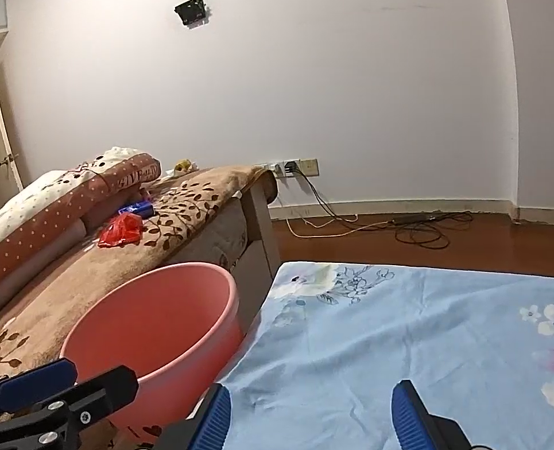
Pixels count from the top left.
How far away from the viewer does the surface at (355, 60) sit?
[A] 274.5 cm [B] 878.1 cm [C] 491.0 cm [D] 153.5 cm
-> [D] 153.5 cm
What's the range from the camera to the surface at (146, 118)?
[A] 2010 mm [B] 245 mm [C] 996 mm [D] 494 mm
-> [A] 2010 mm
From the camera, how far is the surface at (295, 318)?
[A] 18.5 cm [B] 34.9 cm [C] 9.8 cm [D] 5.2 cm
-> [B] 34.9 cm
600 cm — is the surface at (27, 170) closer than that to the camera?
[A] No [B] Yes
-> [B] Yes
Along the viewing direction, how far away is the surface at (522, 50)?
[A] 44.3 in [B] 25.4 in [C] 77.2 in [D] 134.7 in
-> [A] 44.3 in
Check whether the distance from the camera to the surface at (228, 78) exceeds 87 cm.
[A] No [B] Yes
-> [B] Yes
